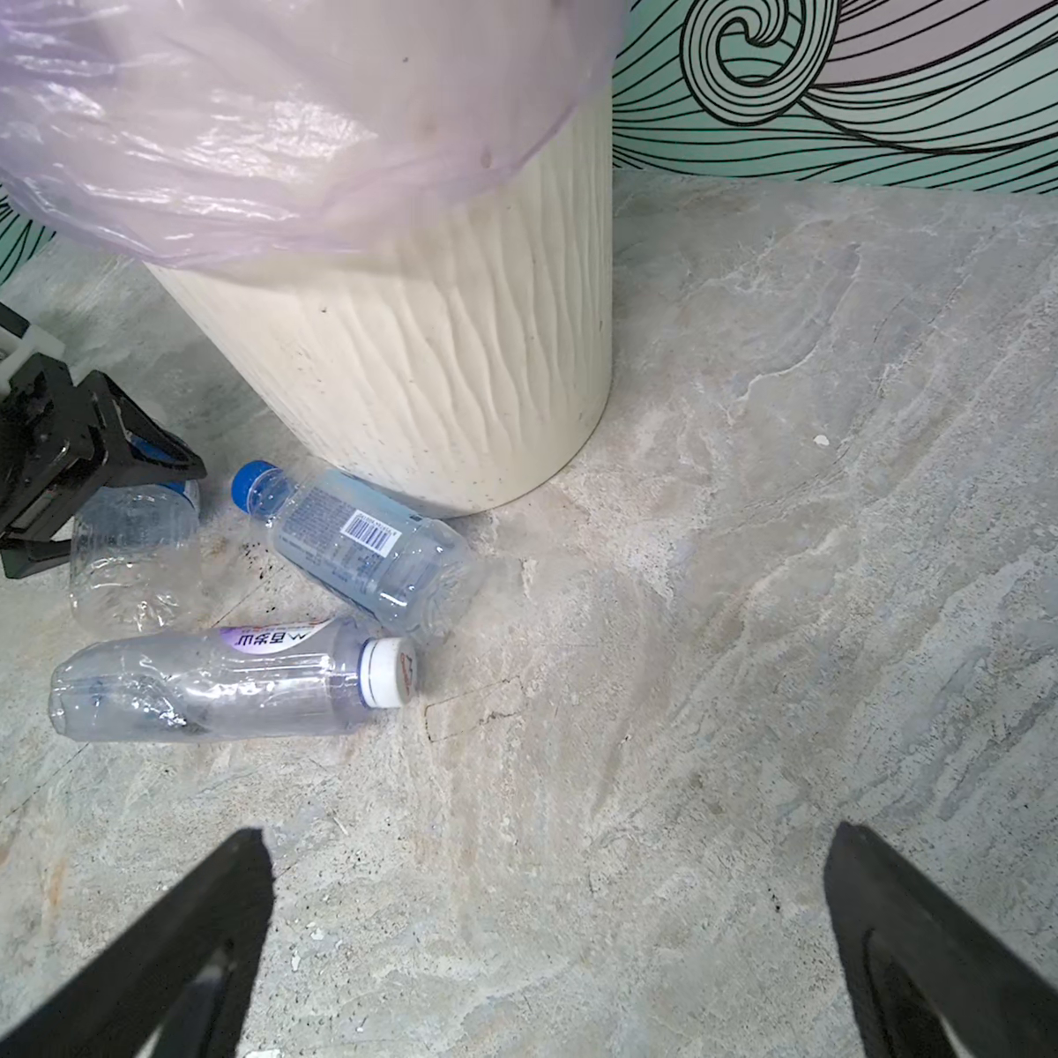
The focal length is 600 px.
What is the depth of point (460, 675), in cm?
32.5
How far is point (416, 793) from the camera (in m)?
0.298
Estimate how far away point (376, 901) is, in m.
0.277
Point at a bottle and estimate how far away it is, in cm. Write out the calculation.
Location: (284, 677)
Endpoints: (49, 700), (416, 669)
Apparent size = √((416 - 49)² + (700 - 669)²) = 368 px
Real size ≈ 19.0 cm
Depth = focal length × real size / apparent size = 600 × 19.0 / 368 = 31.0 cm
